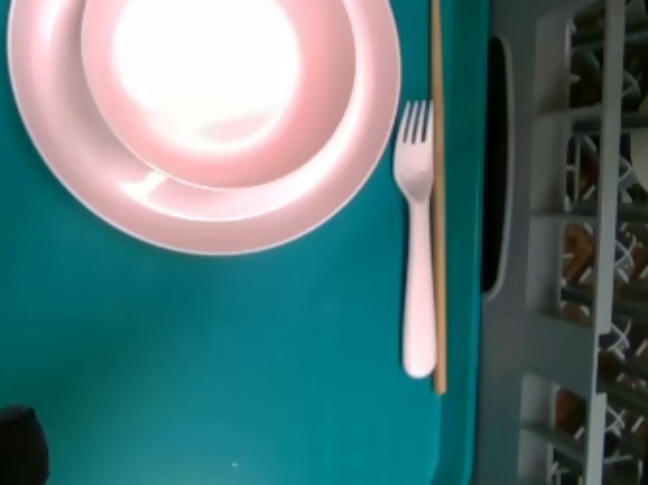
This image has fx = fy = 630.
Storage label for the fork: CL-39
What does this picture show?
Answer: A pale pink bowl on a matching plate sits on a teal tray with a pink fork and a thin stick, next to a grey rack or crate.
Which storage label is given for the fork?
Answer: The fork's storage label is CL-39.
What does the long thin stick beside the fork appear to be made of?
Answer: Wood
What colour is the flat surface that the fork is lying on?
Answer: Teal
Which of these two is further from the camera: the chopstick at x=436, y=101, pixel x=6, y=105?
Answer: The chopstick at x=436, y=101
